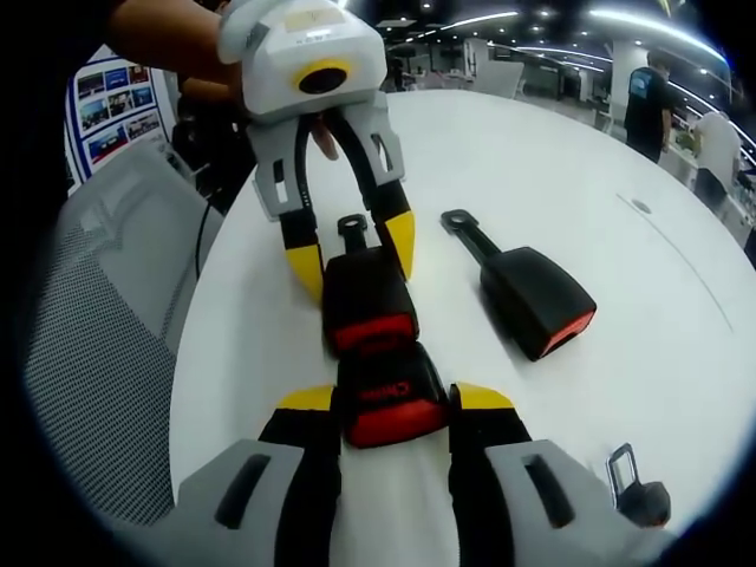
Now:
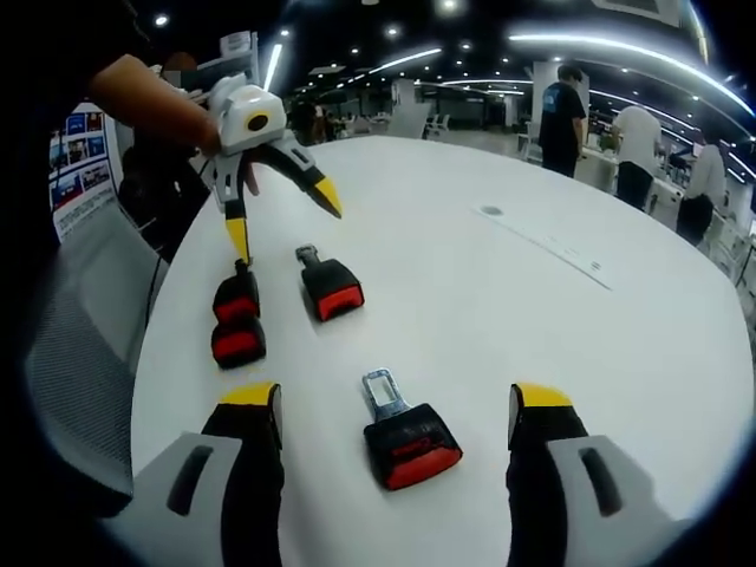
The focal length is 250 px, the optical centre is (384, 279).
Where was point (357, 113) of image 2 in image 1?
[428, 69]
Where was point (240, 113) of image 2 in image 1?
moved
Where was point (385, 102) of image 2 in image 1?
[457, 59]
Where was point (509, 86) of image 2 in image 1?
[586, 61]
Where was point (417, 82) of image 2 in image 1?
[490, 43]
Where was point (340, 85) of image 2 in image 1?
[410, 39]
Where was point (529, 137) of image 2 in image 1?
[612, 117]
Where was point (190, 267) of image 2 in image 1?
[258, 219]
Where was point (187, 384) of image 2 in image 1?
hidden
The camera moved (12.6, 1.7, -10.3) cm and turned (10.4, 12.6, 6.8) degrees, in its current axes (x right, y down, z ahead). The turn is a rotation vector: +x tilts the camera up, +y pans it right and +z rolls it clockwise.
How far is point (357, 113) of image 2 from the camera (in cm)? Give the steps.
Match in image 1: (428, 69)
Lens distortion: too large to triangulate
Estimated depth ~ 531.7 cm
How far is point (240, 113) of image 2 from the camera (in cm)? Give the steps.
Match in image 1: it moved, so can't triangulate
Estimated depth ~ 17.0 cm
